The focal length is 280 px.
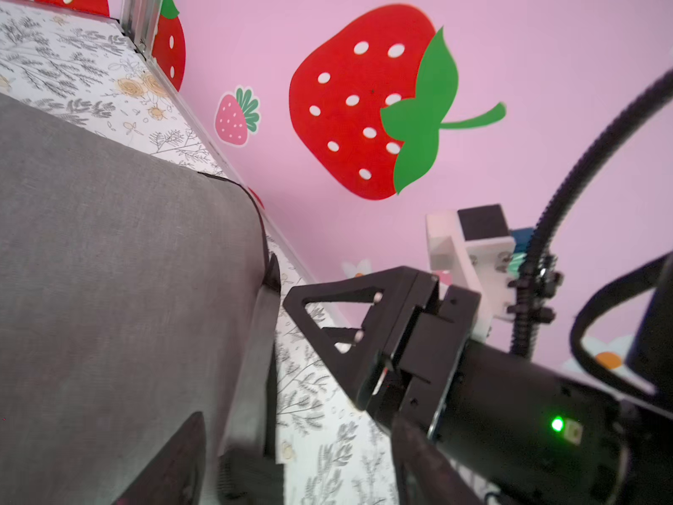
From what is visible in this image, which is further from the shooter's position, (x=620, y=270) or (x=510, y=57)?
(x=620, y=270)

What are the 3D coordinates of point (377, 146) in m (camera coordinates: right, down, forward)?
(0.042, -0.107, 0.316)

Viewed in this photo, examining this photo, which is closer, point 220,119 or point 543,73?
point 543,73

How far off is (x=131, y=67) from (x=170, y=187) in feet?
0.763

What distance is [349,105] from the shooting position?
314mm

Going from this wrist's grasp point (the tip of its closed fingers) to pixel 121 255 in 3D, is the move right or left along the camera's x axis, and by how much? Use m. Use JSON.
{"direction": "left", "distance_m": 0.132}

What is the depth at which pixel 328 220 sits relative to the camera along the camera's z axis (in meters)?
0.380

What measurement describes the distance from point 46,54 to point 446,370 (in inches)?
17.88

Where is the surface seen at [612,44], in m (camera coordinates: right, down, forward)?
(0.185, -0.132, 0.221)

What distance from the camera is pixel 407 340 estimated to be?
130 mm

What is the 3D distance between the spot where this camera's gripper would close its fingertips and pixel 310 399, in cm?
20.9

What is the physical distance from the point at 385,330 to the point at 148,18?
0.529 metres

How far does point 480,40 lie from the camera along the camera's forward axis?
0.816 ft

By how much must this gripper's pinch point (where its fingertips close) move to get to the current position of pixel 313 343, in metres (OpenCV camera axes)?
(0.000, -0.011, 0.045)

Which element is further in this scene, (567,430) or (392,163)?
(392,163)

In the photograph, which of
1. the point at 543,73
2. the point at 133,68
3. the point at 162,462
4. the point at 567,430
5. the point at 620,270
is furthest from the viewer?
the point at 133,68

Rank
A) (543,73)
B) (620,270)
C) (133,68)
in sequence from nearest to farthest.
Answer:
1. (543,73)
2. (620,270)
3. (133,68)

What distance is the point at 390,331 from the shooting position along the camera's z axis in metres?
0.130

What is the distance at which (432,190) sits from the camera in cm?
30.8

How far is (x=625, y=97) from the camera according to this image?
0.227 m

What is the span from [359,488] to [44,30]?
1.864ft

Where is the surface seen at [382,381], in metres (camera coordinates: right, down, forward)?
(0.021, 0.058, 0.137)

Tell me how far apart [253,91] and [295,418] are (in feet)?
1.207

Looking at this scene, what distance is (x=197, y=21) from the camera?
1.199 feet

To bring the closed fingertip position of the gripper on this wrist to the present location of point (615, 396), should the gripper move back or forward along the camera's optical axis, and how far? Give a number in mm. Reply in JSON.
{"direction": "forward", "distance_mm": 30}

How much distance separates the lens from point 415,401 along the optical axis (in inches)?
4.50

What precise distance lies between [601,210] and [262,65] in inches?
14.47
